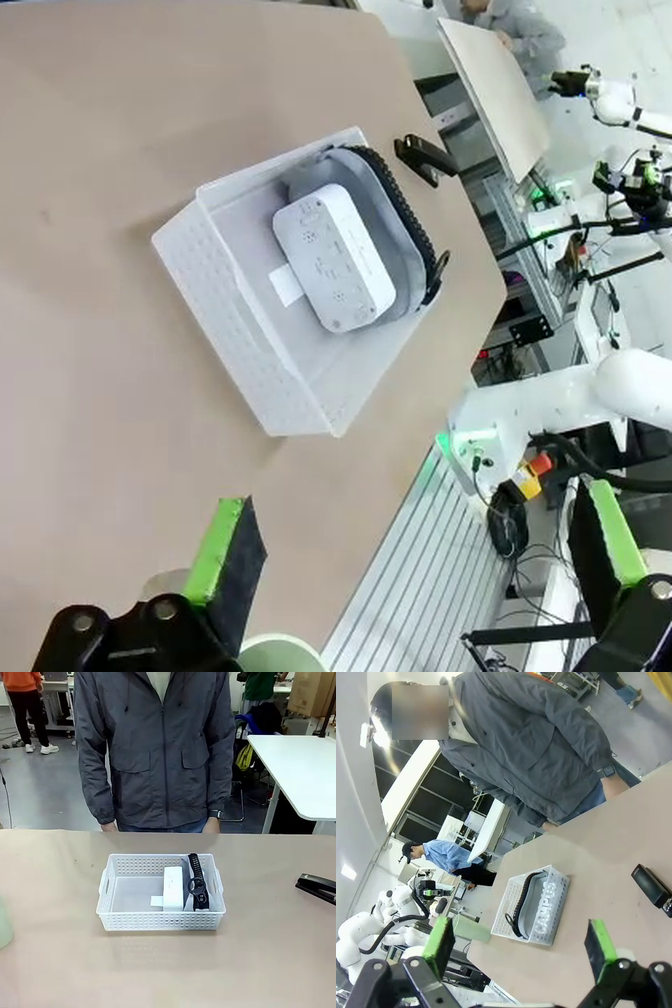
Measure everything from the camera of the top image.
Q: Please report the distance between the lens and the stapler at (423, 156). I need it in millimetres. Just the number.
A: 870
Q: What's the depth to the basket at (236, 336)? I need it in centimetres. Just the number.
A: 43.9
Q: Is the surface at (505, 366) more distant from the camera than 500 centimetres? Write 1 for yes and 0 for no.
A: 0
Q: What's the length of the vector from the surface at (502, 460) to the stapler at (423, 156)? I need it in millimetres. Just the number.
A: 565
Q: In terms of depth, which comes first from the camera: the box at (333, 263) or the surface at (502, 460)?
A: box at (333, 263)
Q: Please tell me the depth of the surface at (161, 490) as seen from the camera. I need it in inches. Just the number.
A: 15.2
